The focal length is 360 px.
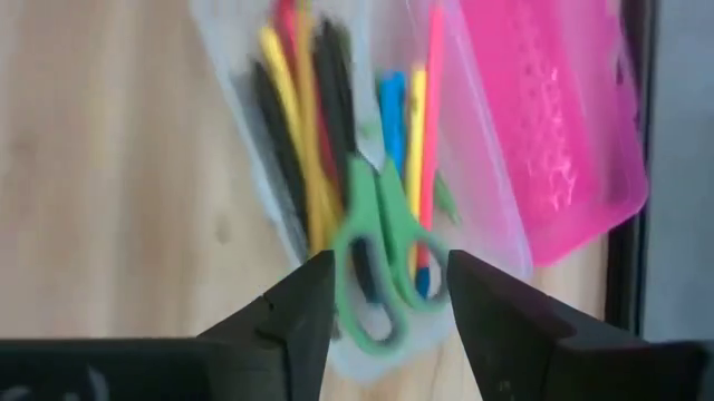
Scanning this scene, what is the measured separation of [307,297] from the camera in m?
0.074

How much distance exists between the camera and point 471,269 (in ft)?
0.300

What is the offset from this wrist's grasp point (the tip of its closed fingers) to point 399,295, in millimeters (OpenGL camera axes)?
(12, -30, -81)

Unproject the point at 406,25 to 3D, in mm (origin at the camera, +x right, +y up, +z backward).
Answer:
(29, 103, -209)

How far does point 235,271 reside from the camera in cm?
19.2

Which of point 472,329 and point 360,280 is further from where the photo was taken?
point 360,280

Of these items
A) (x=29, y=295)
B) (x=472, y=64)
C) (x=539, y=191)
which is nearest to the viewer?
(x=29, y=295)

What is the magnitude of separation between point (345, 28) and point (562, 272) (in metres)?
0.241

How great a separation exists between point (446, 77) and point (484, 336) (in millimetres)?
162

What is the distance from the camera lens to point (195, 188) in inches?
7.25

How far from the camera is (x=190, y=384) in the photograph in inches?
1.43

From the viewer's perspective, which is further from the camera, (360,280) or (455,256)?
(360,280)

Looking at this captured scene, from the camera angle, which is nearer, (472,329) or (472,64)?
(472,329)

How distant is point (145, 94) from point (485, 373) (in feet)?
0.609

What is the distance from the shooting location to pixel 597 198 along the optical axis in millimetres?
275

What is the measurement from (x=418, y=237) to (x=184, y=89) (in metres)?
0.144

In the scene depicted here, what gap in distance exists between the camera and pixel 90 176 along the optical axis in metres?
0.167

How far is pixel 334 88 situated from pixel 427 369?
18.6 cm

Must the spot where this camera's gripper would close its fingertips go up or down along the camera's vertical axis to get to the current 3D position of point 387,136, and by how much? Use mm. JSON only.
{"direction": "up", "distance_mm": 54}

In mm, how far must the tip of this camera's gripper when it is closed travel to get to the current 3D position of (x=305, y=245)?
96

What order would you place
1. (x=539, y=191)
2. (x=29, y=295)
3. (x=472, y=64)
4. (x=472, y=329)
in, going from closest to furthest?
(x=472, y=329) → (x=29, y=295) → (x=472, y=64) → (x=539, y=191)

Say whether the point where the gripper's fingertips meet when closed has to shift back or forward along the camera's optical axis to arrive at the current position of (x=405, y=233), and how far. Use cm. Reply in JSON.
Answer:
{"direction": "forward", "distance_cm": 8.2}

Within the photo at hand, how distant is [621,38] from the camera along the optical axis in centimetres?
25.6

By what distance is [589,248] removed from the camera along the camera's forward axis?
292 millimetres

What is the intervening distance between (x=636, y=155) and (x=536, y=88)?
0.299 ft

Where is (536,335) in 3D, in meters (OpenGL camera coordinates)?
(0.031, -0.023, -0.062)

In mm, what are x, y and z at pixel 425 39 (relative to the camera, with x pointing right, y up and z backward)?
(39, 94, -207)
